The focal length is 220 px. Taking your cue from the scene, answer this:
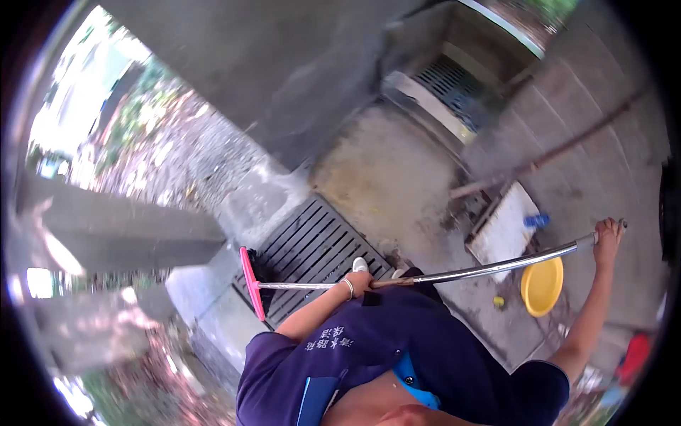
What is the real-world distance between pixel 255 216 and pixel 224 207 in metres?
0.296

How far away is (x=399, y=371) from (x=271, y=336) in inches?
10.72

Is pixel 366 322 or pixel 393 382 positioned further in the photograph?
pixel 366 322

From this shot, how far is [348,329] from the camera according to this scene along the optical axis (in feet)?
0.921

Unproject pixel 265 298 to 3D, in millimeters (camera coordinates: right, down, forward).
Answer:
(-397, 434, 1010)

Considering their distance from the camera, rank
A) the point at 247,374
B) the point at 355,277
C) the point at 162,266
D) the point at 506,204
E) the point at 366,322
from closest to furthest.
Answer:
the point at 247,374 < the point at 366,322 < the point at 355,277 < the point at 506,204 < the point at 162,266

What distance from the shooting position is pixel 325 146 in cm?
134.2

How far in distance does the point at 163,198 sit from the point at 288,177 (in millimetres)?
1619

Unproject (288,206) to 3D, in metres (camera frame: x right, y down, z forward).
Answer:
(-0.378, -0.047, 1.466)

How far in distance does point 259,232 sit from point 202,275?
0.634 meters

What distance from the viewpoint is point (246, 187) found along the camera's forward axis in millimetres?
1514

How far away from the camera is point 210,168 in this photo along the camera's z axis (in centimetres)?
171.4

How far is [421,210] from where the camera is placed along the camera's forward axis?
136.2 cm

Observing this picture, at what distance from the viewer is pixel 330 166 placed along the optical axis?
145.2cm

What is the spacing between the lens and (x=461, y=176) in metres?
1.357

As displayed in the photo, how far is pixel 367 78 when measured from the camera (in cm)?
118.3

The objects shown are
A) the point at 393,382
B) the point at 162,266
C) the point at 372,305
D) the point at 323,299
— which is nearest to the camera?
the point at 393,382

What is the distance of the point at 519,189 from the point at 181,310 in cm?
265.2

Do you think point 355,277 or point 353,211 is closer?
point 355,277

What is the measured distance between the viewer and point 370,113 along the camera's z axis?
56.80 inches

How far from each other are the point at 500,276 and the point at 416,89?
118.5cm

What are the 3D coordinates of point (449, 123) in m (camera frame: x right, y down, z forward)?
(0.655, -0.551, 1.160)

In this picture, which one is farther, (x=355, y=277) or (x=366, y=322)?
(x=355, y=277)
